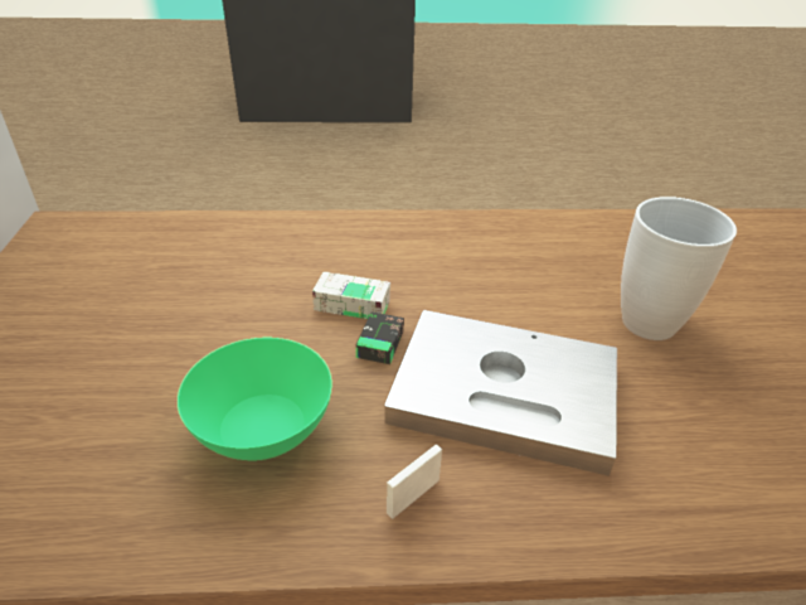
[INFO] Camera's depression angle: 38 degrees
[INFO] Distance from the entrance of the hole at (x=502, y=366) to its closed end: 2.0 centimetres
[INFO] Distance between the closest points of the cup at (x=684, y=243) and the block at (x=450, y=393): 5.8 centimetres
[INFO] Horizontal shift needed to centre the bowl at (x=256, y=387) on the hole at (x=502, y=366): 24.5 centimetres
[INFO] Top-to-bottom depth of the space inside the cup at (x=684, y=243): 13.9 centimetres
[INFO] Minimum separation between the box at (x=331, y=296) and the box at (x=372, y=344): 0.9 centimetres
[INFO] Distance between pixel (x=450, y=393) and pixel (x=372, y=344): 10.9 centimetres
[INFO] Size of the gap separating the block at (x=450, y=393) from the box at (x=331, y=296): 4.8 centimetres
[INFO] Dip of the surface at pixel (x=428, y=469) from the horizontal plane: 89 degrees
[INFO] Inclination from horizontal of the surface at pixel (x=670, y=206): 90 degrees
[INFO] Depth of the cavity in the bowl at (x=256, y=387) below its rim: 5.1 centimetres
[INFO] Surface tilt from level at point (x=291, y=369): 58 degrees
